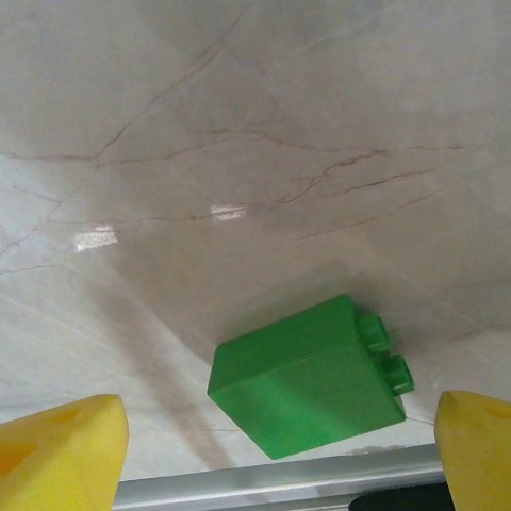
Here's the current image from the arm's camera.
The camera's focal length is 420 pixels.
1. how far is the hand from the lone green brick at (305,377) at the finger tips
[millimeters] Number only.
10
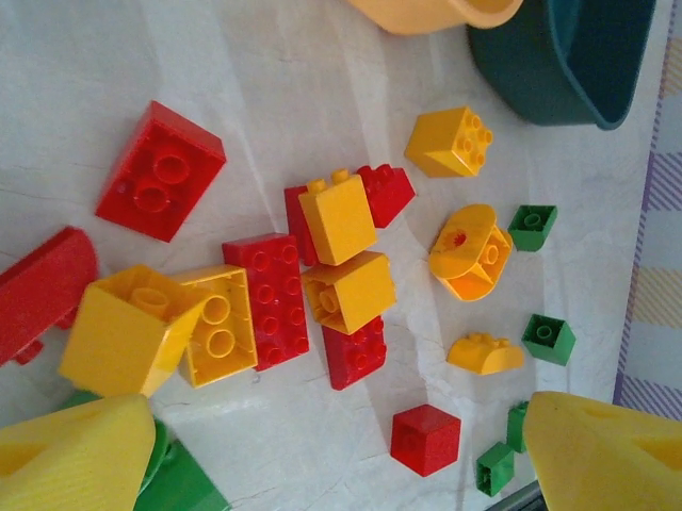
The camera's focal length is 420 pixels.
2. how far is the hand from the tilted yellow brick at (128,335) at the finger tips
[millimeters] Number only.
88
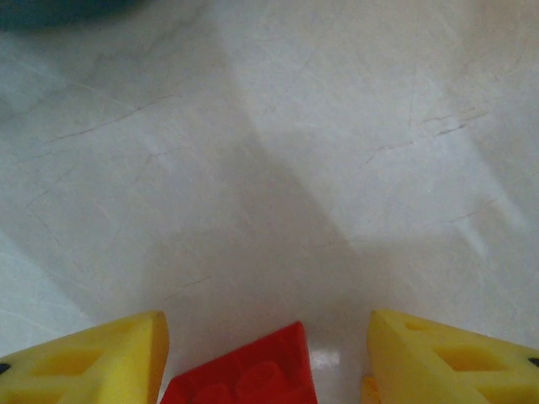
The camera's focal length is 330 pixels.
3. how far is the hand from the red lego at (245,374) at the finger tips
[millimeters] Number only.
17
